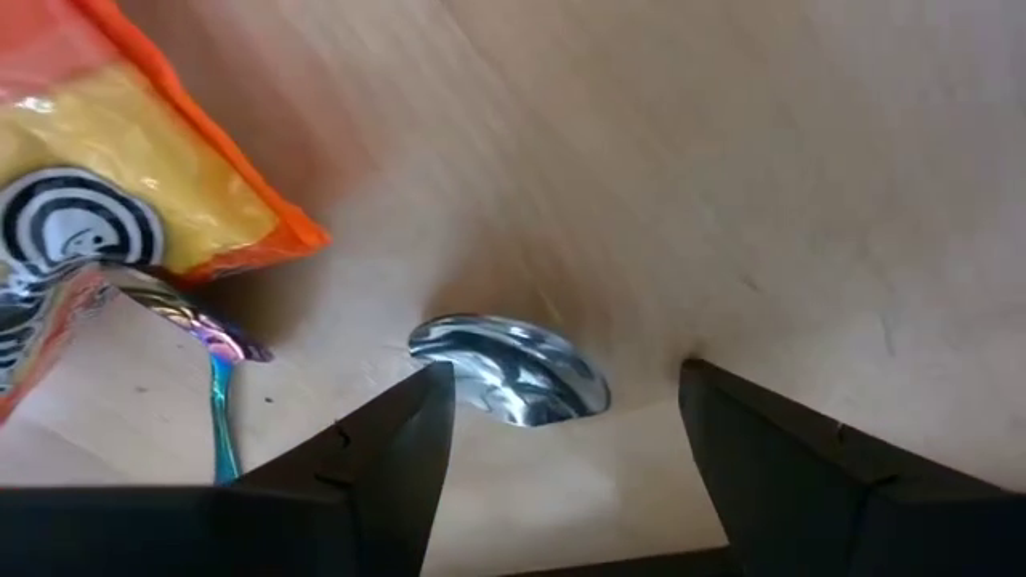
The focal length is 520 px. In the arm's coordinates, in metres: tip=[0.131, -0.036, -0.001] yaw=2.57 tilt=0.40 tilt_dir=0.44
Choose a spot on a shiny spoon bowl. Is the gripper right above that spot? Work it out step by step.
Shiny spoon bowl: pixel (529, 379)
Going straight down, the gripper lands at: (566, 376)
Offset right in the image ~ -0.008 m
Offset up in the image ~ -0.001 m
Image right, in the arm's axes = (cos(yaw), sin(yaw)) = (cos(2.57), sin(2.57)) = (-0.841, 0.541)
Image up, in the arm's axes = (-sin(yaw), cos(yaw)) = (-0.541, -0.841)
Move = offset right * image right + offset up * image up = -0.008 * (-0.841, 0.541) + (-0.001) * (-0.541, -0.841) = (0.007, -0.003) m
Goal = tip + move = (0.131, -0.036) + (0.007, -0.003) = (0.138, -0.039) m
Length of the move = sqrt(0.007**2 + (-0.003)**2) = 0.008 m
Lined up (within 0.02 m)? 0.008 < 0.02, so yes
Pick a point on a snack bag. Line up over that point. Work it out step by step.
Snack bag: pixel (133, 189)
Going straight down, the gripper lands at: (566, 376)
Offset right in the image ~ -0.070 m
Offset up in the image ~ 0.044 m
Image right, in the arm's axes = (cos(yaw), sin(yaw)) = (cos(2.57), sin(2.57)) = (-0.841, 0.541)
Image up, in the arm's axes = (-sin(yaw), cos(yaw)) = (-0.541, -0.841)
Move = offset right * image right + offset up * image up = -0.070 * (-0.841, 0.541) + 0.044 * (-0.541, -0.841) = (0.035, -0.075) m
Goal = tip + move = (0.131, -0.036) + (0.035, -0.075) = (0.166, -0.111) m
Length of the move = sqrt(0.035**2 + (-0.075)**2) = 0.083 m
Lined up before the move (within 0.02 m)? 0.083 >= 0.02, so no
